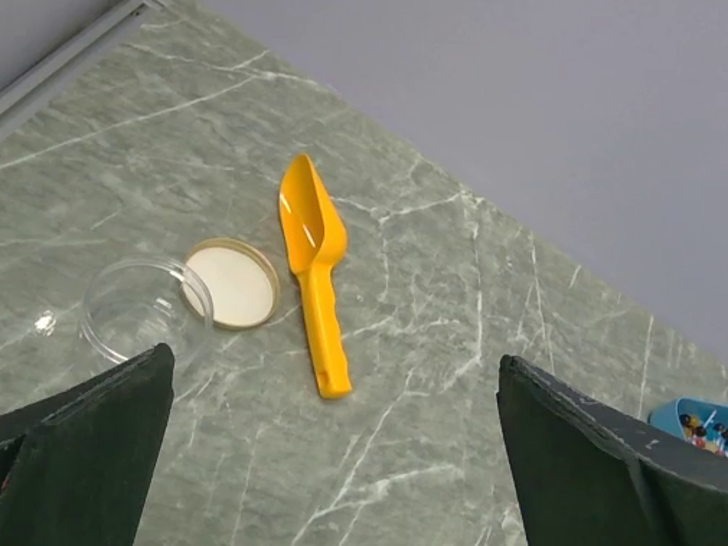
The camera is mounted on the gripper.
Prompt: What's the depth to the spot at pixel (346,470)?
Response: approximately 0.444 m

Prompt: What's the depth to the spot at pixel (473,431)?
Response: approximately 0.536 m

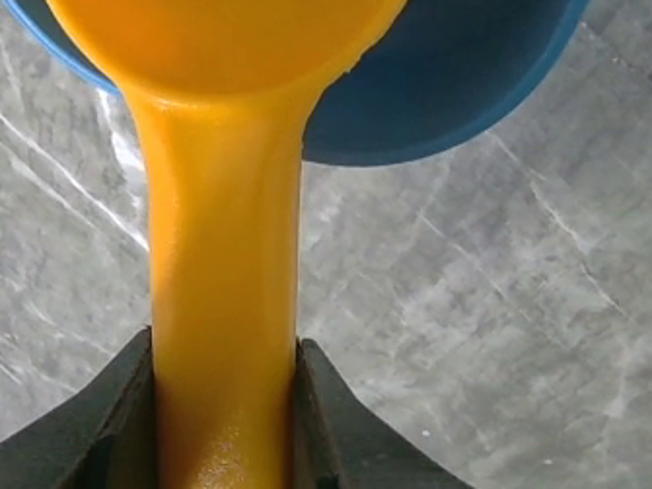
Prompt: What's the depth to the spot at pixel (135,404)?
Response: approximately 0.103 m

Prompt: What's the depth to the spot at pixel (370,322)?
Response: approximately 0.251 m

